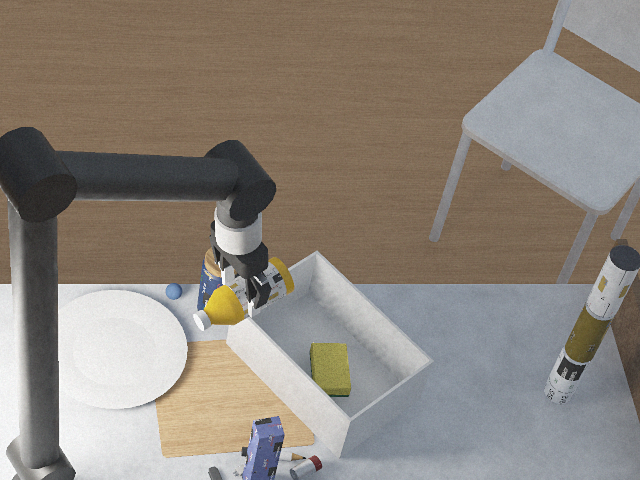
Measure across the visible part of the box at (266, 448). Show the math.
Real size ≈ 5.3 cm
Edge pixels: (248, 445), (280, 452)
Apparent size = √((280 − 248)² + (452 − 445)²) = 33 px
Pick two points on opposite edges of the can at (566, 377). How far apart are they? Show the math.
Real size ≈ 5.2 cm
Edge pixels: (552, 370), (578, 384)
Apparent size = √((578 − 552)² + (384 − 370)²) = 30 px
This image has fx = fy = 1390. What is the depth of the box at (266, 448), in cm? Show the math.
Distance = focal length × real size / apparent size = 1390 × 5.3 / 33 = 223.2 cm
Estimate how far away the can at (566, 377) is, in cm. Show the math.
Distance = focal length × real size / apparent size = 1390 × 5.2 / 30 = 240.9 cm
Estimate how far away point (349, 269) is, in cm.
375.2
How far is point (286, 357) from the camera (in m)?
2.334
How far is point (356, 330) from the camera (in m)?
2.509
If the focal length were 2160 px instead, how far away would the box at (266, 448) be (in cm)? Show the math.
Distance = focal length × real size / apparent size = 2160 × 5.3 / 33 = 346.9 cm
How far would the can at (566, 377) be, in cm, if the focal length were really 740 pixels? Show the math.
Distance = focal length × real size / apparent size = 740 × 5.2 / 30 = 128.3 cm
